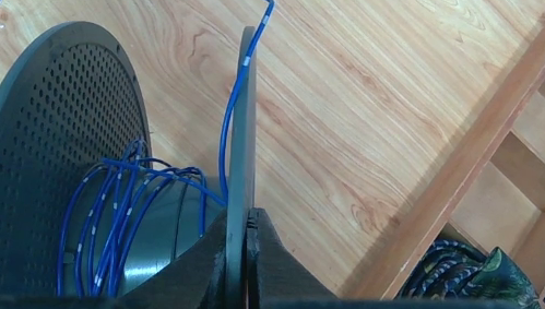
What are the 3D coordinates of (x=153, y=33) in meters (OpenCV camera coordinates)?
(-0.086, -0.087, 0.336)

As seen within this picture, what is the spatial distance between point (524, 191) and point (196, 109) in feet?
0.87

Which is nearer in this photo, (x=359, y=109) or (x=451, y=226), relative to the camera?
(x=451, y=226)

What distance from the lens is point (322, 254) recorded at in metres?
0.33

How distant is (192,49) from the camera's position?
34.1 cm

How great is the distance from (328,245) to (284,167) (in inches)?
2.49

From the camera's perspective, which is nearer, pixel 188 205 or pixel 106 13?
pixel 188 205

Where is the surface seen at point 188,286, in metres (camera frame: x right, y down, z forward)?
(-0.015, 0.024, 0.084)

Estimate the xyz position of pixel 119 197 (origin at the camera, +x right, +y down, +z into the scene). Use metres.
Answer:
(-0.055, 0.015, 0.169)

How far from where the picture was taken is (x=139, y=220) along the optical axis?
16.4cm

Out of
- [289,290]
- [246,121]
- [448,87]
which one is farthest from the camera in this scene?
[448,87]

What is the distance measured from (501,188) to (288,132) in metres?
0.18

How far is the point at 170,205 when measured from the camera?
6.67 inches

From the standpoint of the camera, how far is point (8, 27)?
0.31m

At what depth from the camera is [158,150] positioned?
0.32 meters

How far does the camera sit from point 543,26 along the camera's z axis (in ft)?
1.39

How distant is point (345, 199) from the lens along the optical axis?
0.35 m

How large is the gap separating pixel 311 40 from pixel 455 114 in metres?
0.13

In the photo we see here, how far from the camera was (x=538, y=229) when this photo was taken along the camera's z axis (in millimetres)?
364

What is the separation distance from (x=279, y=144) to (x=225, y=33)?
0.303 feet

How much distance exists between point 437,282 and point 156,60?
23.9cm

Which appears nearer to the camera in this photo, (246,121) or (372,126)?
(246,121)

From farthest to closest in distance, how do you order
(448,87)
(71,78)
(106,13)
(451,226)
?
(448,87), (106,13), (451,226), (71,78)
